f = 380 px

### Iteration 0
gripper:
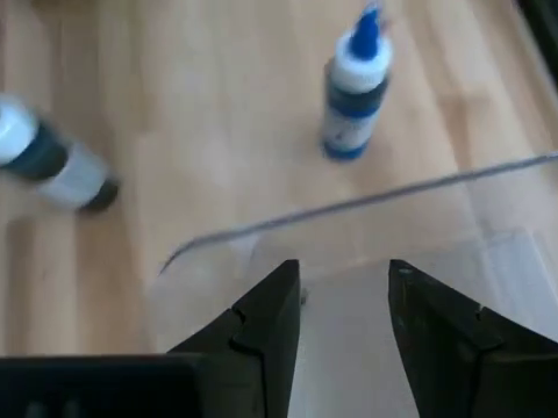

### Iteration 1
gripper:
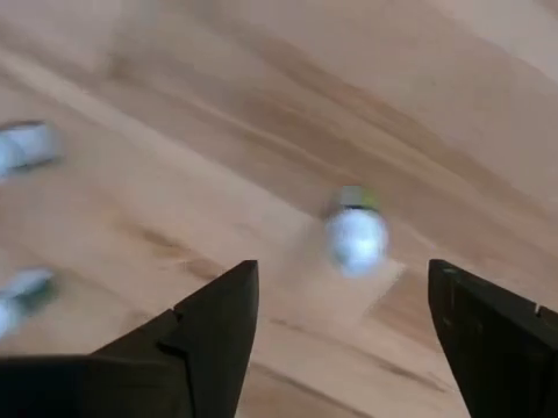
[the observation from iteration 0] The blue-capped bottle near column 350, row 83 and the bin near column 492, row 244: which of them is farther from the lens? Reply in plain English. the bin

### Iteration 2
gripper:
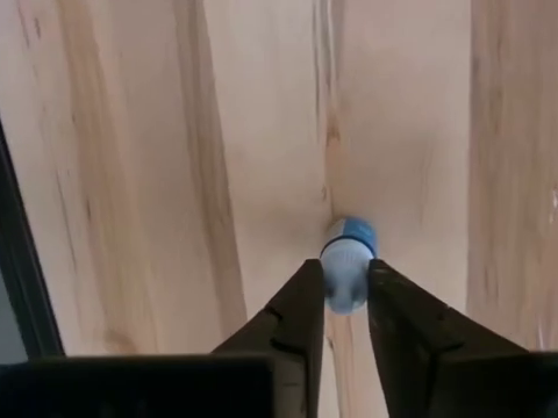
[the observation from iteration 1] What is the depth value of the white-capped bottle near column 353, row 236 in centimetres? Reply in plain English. About 12 cm.
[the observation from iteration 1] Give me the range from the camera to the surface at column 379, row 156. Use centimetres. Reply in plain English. The camera is 14 cm from the surface at column 379, row 156.
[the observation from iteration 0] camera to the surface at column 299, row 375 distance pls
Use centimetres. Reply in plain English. 23 cm.
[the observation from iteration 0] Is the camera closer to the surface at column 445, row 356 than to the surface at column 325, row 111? Yep
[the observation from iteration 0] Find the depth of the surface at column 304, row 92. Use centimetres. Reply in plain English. 28 cm or so.
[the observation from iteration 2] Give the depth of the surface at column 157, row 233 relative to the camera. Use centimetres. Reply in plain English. Looks like 16 cm.
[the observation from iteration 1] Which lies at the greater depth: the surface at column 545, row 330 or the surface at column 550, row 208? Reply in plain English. Looks like the surface at column 550, row 208.
